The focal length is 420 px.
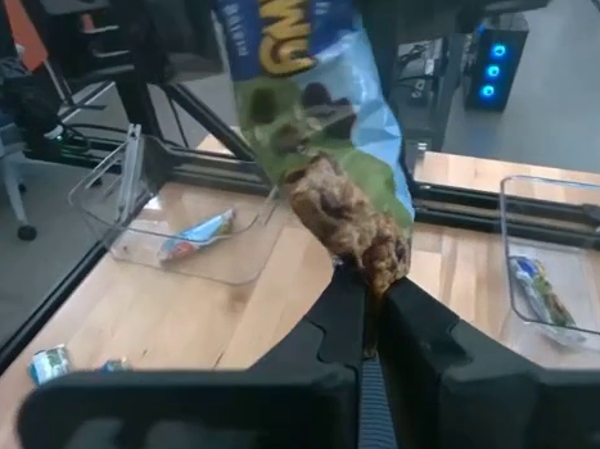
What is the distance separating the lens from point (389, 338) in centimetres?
8.9

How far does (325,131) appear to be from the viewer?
100 millimetres

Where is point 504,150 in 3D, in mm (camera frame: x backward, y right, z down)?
(-2142, 1103, -399)

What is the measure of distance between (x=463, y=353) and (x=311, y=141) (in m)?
0.060

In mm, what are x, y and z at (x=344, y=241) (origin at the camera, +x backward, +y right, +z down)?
(-96, 11, 4)

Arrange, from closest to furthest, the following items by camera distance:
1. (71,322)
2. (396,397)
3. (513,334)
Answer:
(396,397)
(513,334)
(71,322)

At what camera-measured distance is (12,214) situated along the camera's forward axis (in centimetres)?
196.7

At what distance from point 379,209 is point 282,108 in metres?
0.034

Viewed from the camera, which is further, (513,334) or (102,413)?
(513,334)

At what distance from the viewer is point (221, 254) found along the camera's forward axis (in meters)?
0.597

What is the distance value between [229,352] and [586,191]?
0.584 metres

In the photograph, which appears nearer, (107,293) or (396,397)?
(396,397)

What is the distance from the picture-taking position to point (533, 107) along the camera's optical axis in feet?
8.082

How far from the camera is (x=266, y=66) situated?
0.098m

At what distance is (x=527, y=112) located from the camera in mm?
2430

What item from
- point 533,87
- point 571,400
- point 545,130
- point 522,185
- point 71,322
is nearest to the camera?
point 571,400

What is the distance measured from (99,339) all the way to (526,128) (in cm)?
245.5

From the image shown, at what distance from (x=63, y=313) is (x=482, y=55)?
245.5 cm

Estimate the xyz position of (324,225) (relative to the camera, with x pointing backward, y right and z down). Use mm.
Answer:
(-98, 6, 0)

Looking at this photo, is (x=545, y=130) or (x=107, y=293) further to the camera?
(x=545, y=130)

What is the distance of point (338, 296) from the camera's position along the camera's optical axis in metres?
0.083

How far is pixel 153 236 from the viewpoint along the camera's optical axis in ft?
1.964

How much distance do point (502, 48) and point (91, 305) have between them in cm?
246.0
